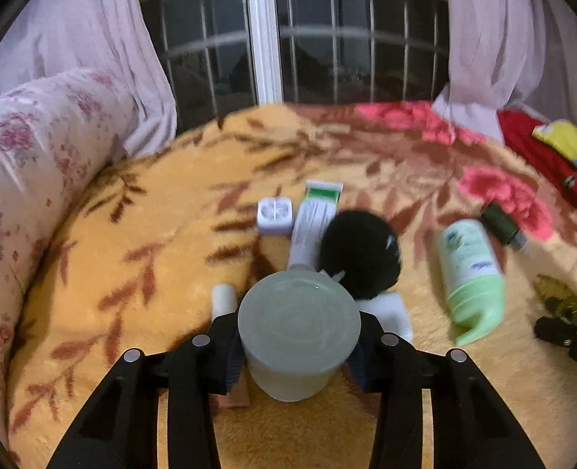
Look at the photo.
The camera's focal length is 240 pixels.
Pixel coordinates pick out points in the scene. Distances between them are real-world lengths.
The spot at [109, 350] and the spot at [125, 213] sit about 19 cm from each other.
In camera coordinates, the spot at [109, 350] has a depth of 13 cm.
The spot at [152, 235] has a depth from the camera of 21 cm.
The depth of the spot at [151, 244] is 20 cm.
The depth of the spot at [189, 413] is 4 cm.
